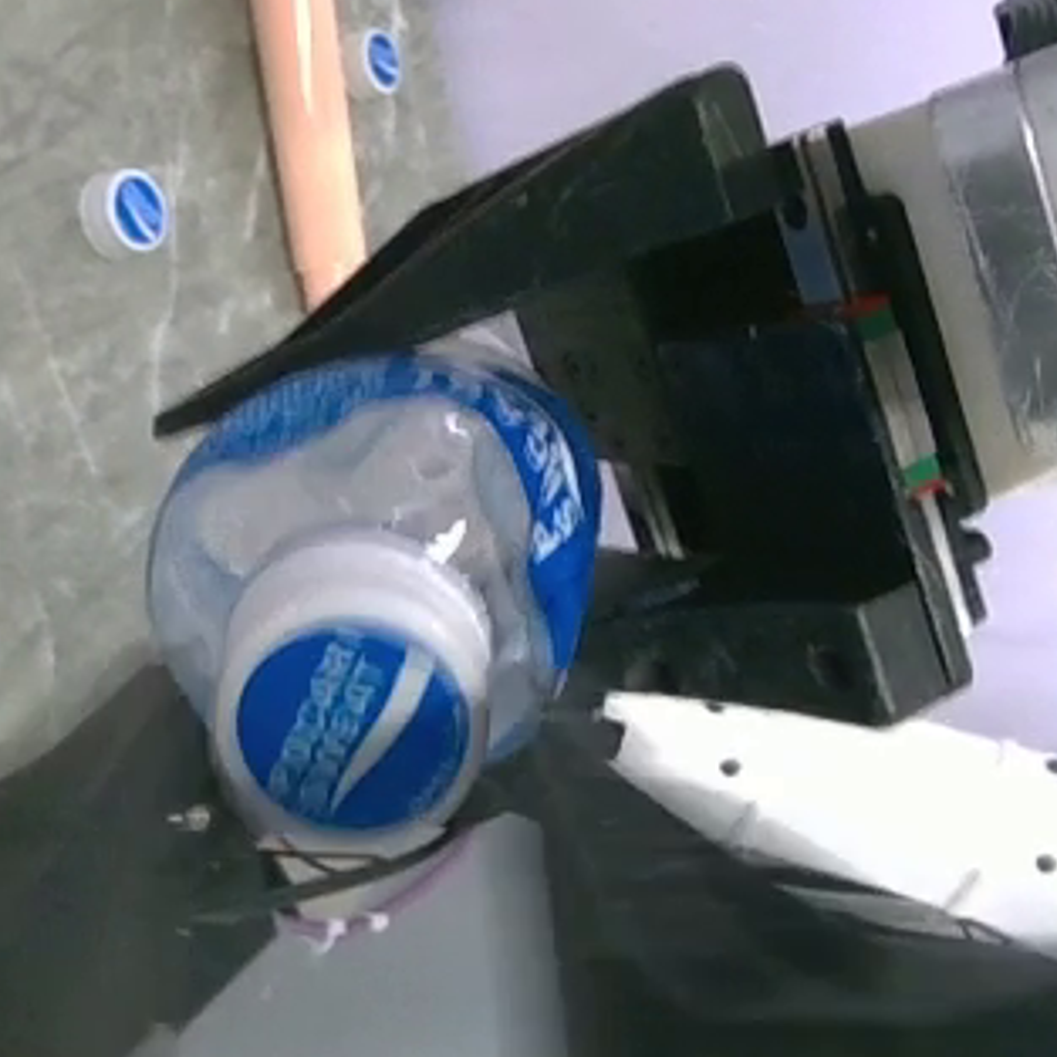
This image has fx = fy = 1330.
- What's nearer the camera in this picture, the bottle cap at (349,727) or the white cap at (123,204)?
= bottle cap
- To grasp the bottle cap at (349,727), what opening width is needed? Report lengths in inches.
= 1.1
